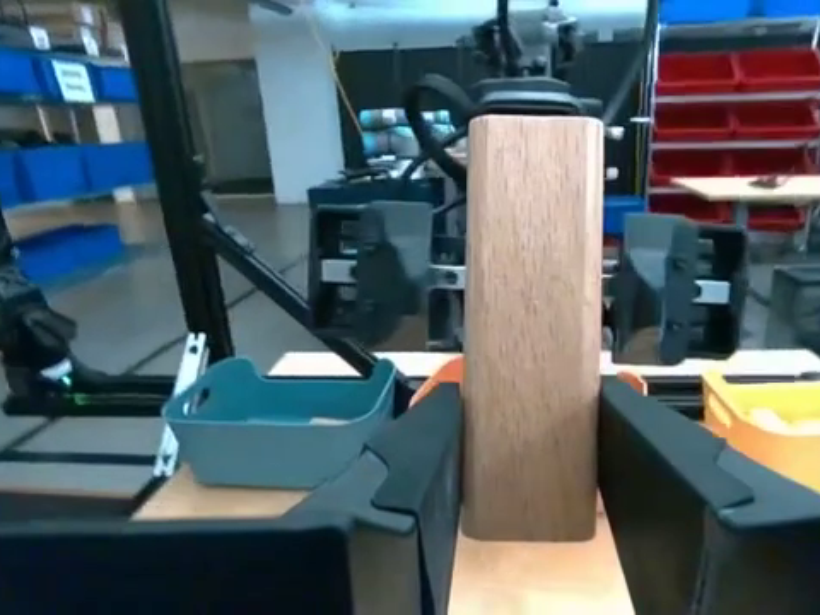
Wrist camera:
Question: Need the plain tan wooden block seen at column 537, row 154's length.
[A] 12.0 centimetres
[B] 4.4 centimetres
[C] 2.7 centimetres
[D] 7.3 centimetres
Answer: [D]

Question: Please tell me the depth of the plain tan wooden block seen at column 537, row 154 as seen from the camera.
[A] 9.6 centimetres
[B] 15.6 centimetres
Answer: [A]

Question: Planning a pinch grasp on the plain tan wooden block seen at column 537, row 154: how wide is it?
[A] 1.1 centimetres
[B] 2.3 centimetres
Answer: [B]

